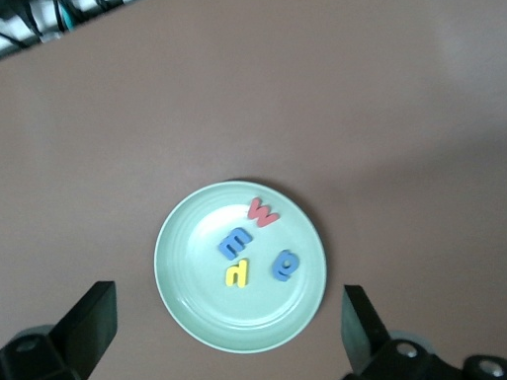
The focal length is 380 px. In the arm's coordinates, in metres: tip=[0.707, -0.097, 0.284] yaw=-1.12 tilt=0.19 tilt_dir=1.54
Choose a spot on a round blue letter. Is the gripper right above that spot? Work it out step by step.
Round blue letter: at (286, 264)
Spot straight below the gripper: (286, 212)
Offset right in the picture ≈ -0.002 m
Offset up in the picture ≈ -0.062 m
Picture right, in the arm's axes = (cos(yaw), sin(yaw)) = (cos(-1.12), sin(-1.12)) = (0.436, -0.900)
Picture up, in the arm's axes = (-sin(yaw), cos(yaw)) = (0.900, 0.436)
Move = offset right * picture right + offset up * picture up = -0.002 * (0.436, -0.900) + (-0.062) * (0.900, 0.436) = (-0.057, -0.025) m
New position = tip + move = (0.707, -0.097) + (-0.057, -0.025) = (0.650, -0.122) m
Distance to move = sqrt((-0.057)^2 + (-0.025)^2) = 0.062 m
Lined up (within 0.02 m)? 0.062 >= 0.02, so no
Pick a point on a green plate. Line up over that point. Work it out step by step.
Green plate: at (203, 304)
Spot straight below the gripper: (286, 212)
Offset right in the picture ≈ -0.105 m
Offset up in the picture ≈ -0.114 m
Picture right, in the arm's axes = (cos(yaw), sin(yaw)) = (cos(-1.12), sin(-1.12)) = (0.436, -0.900)
Picture up, in the arm's axes = (-sin(yaw), cos(yaw)) = (0.900, 0.436)
Move = offset right * picture right + offset up * picture up = -0.105 * (0.436, -0.900) + (-0.114) * (0.900, 0.436) = (-0.148, 0.045) m
New position = tip + move = (0.707, -0.097) + (-0.148, 0.045) = (0.559, -0.052) m
Distance to move = sqrt((-0.148)^2 + 0.045^2) = 0.155 m
Lined up already (within 0.02 m)? 0.155 >= 0.02, so no
